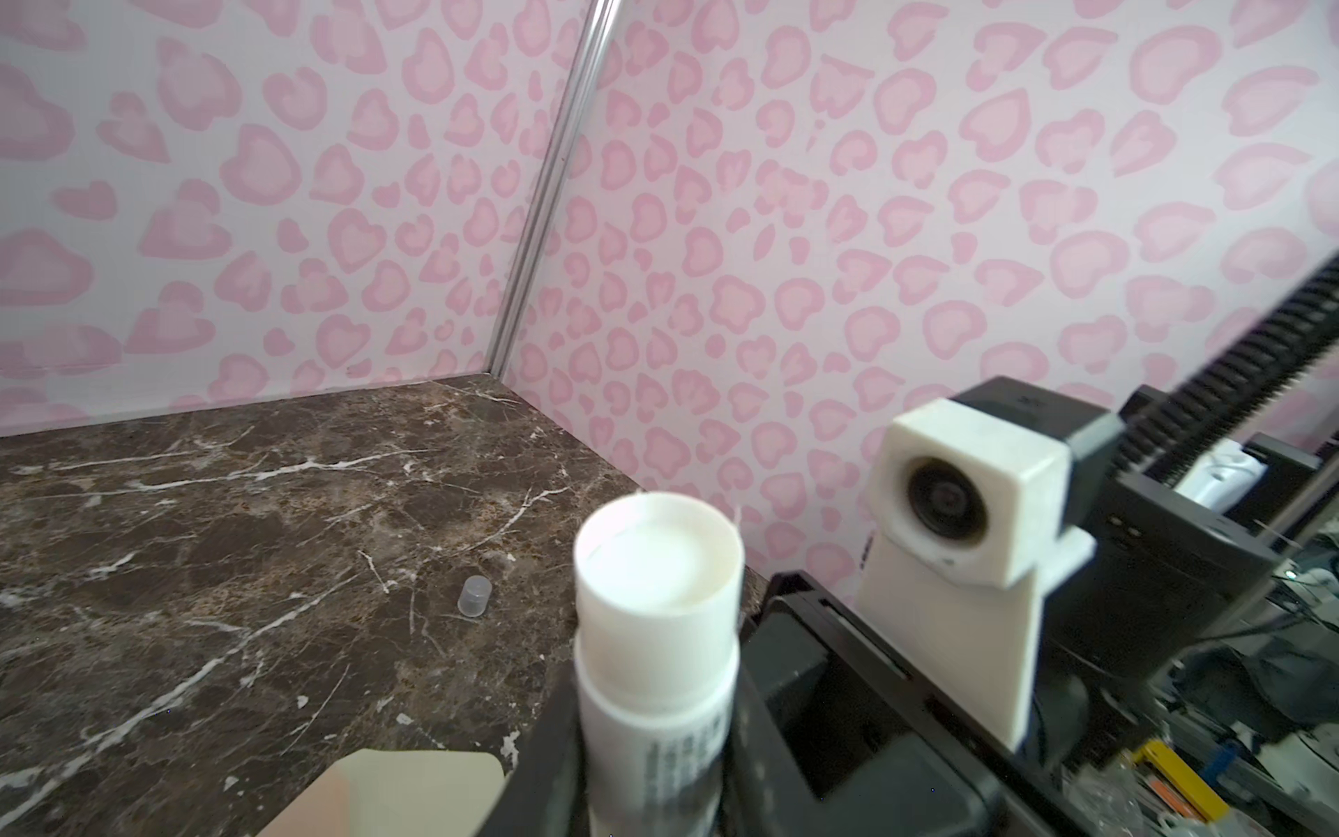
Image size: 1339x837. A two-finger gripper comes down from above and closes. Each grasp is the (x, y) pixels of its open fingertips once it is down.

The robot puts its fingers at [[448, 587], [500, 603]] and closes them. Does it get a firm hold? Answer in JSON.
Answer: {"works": true}

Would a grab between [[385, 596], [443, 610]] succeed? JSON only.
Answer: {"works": false, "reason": "misses"}

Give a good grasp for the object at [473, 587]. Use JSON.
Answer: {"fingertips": [[448, 594], [496, 608]]}

